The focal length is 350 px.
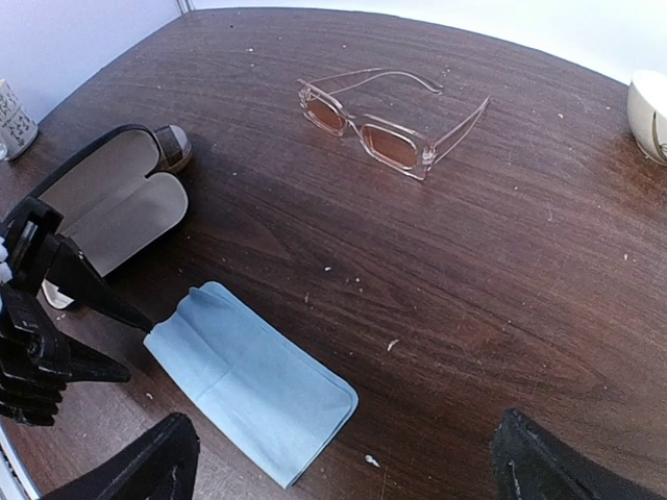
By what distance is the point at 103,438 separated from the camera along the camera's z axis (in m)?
0.181

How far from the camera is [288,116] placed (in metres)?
0.337

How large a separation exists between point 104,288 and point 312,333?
0.125 meters

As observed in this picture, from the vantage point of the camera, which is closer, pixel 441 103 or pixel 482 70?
pixel 441 103

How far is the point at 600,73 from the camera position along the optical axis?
1.220ft

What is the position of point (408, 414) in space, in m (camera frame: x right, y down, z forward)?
(0.039, 0.092, 0.179)

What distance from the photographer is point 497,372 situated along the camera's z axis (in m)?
0.184

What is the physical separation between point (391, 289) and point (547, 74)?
0.356m

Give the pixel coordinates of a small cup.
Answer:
(13, 120)

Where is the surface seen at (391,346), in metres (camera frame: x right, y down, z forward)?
(0.031, 0.058, 0.203)

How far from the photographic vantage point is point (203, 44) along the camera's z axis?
0.494 m

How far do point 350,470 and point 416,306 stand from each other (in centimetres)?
10.6

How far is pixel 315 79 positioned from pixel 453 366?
0.330 metres

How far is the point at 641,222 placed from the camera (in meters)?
0.225

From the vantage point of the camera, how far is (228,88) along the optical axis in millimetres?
387

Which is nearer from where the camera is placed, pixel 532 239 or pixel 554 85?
pixel 532 239

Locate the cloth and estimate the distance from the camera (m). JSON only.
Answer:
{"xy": [250, 380], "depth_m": 0.199}

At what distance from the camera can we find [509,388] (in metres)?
0.178

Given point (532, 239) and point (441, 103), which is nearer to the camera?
point (532, 239)
